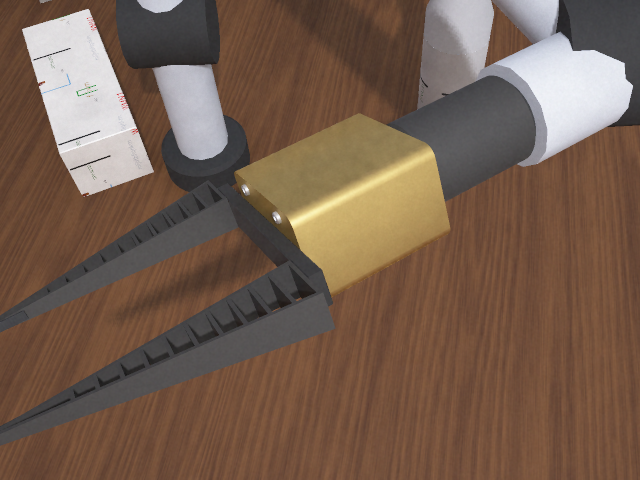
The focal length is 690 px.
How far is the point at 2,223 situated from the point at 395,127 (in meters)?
0.525

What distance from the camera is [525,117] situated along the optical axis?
0.292 meters

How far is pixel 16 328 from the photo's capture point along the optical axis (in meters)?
0.615

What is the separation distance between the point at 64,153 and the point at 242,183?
1.351ft

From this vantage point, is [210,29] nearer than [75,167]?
Yes

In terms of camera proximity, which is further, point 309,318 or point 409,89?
point 409,89

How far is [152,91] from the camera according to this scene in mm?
778

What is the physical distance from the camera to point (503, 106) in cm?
29.0

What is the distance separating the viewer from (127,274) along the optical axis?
0.978 feet

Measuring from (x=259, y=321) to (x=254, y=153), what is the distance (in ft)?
1.669

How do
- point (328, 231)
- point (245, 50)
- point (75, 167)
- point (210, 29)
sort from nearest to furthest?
point (328, 231), point (210, 29), point (75, 167), point (245, 50)

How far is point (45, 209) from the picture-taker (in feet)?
2.264

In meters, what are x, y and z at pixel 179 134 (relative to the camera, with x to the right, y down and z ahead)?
(-0.132, -0.099, 0.647)

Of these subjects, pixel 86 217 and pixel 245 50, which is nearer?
pixel 86 217

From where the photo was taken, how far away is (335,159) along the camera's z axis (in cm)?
27.6

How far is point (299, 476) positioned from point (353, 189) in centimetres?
34.0

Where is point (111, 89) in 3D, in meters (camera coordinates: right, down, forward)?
(-0.207, -0.149, 0.686)

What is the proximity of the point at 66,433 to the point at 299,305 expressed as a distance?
40.9 cm

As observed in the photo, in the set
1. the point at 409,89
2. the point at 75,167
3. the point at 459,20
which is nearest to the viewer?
the point at 459,20

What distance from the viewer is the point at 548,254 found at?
2.063ft

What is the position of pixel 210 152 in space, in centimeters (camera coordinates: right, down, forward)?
(-10.5, -8.4, 66.4)

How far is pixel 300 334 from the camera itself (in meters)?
0.231

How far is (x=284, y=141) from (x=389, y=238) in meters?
0.472
